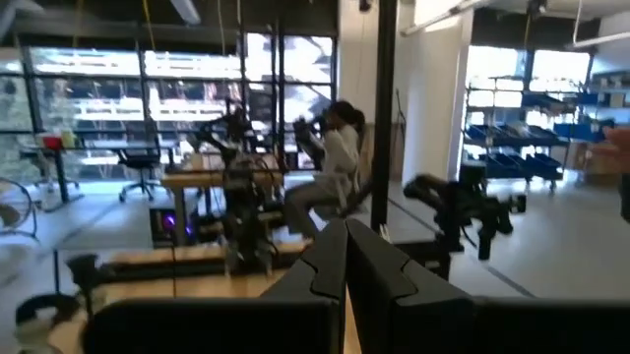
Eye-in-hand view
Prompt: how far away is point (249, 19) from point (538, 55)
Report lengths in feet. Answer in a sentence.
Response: Point (538, 55) and point (249, 19) sit about 12.1 ft from each other.

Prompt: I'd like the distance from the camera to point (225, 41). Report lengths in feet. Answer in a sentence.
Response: Looking through the camera, point (225, 41) is about 12.8 ft away.

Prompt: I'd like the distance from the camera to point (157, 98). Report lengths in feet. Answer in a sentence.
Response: Relative to the camera, point (157, 98) sits at a depth of 12.9 ft.

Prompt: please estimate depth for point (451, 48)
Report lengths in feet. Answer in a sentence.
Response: In camera coordinates, point (451, 48) has a depth of 12.9 ft.

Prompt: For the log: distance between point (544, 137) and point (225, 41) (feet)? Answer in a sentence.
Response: The actual distance between point (544, 137) and point (225, 41) is close to 14.1 ft.

